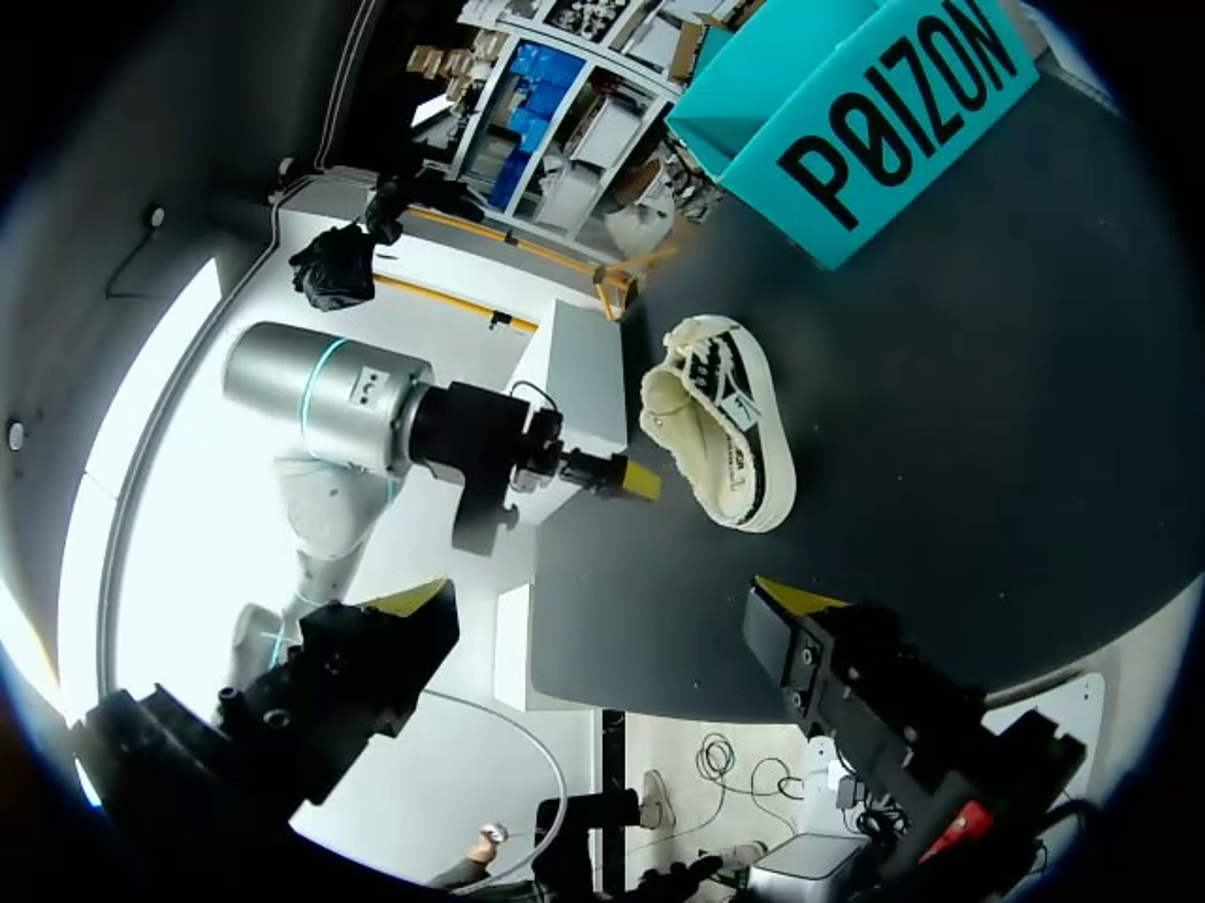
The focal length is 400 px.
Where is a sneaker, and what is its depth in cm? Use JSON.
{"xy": [708, 403], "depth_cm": 32.8}
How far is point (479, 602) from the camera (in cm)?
153.3
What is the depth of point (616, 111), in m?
1.493
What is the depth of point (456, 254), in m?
1.973
